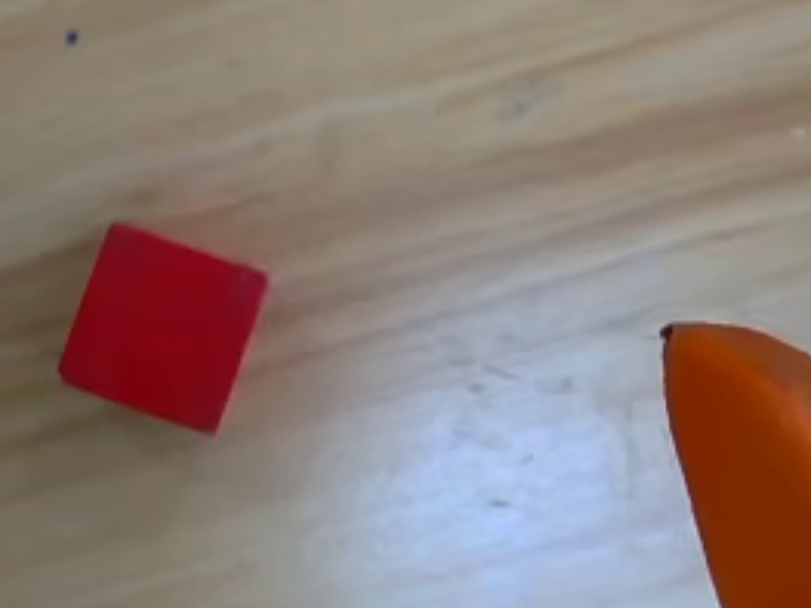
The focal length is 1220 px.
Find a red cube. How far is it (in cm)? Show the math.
Position in the image: (164, 319)
Edge pixels: (84, 300), (242, 355)
Span in pixels = sqrt((242 - 84)^2 + (355 - 300)^2) = 167 px
Actual span: about 4.0 cm
Distance = focal length * actual span / span in pixels = 1220 * 4.0 / 167 = 29.2 cm
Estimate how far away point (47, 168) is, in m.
0.32
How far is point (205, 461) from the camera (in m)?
0.32
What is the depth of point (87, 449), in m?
0.32
